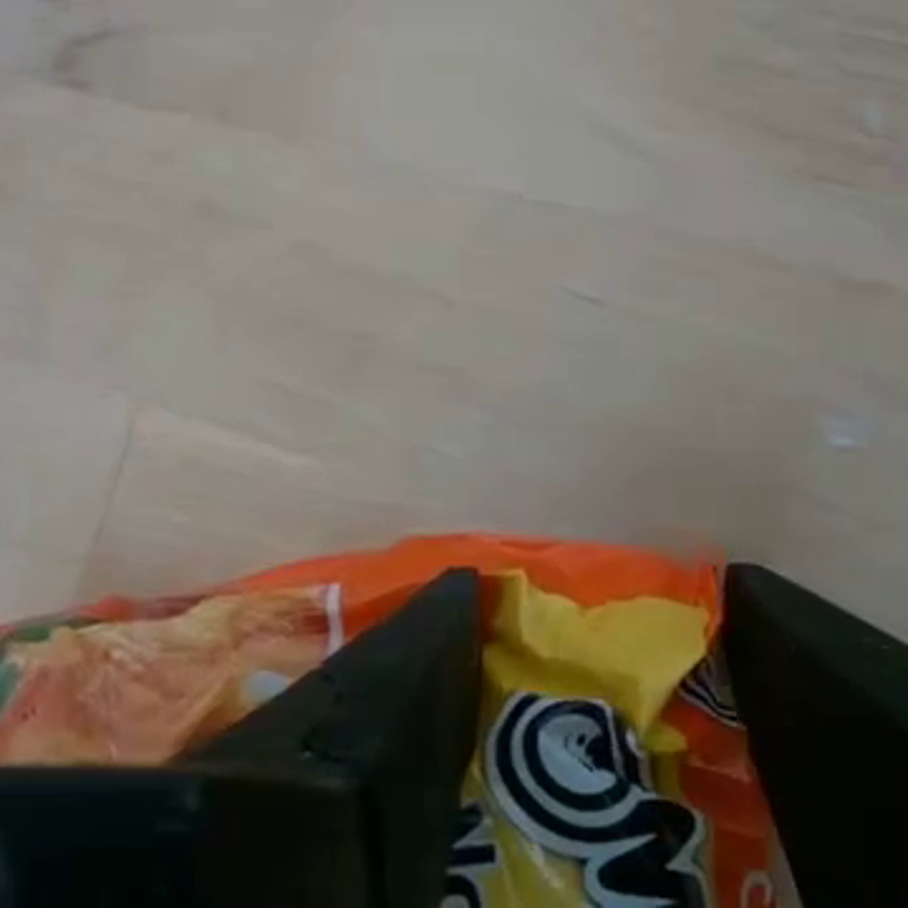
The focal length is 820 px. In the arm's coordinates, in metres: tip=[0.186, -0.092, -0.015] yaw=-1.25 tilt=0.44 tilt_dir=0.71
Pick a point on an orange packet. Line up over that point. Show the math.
Orange packet: pixel (213, 682)
Spot straight below the gripper: (596, 596)
Offset right in the picture: about -0.039 m
Offset up in the picture: about -0.007 m
Picture right, in the arm's axes = (cos(yaw), sin(yaw)) = (cos(-1.25), sin(-1.25)) = (0.315, -0.949)
Picture up, in the arm's axes = (-sin(yaw), cos(yaw)) = (0.949, 0.315)
Move = offset right * picture right + offset up * picture up = -0.039 * (0.315, -0.949) + (-0.007) * (0.949, 0.315) = (-0.019, 0.035) m
Goal = tip + move = (0.186, -0.092) + (-0.019, 0.035) = (0.167, -0.057) m
Distance to move = sqrt((-0.019)^2 + 0.035^2) = 0.040 m
Lined up to begin with (within 0.02 m)? 0.040 >= 0.02, so no
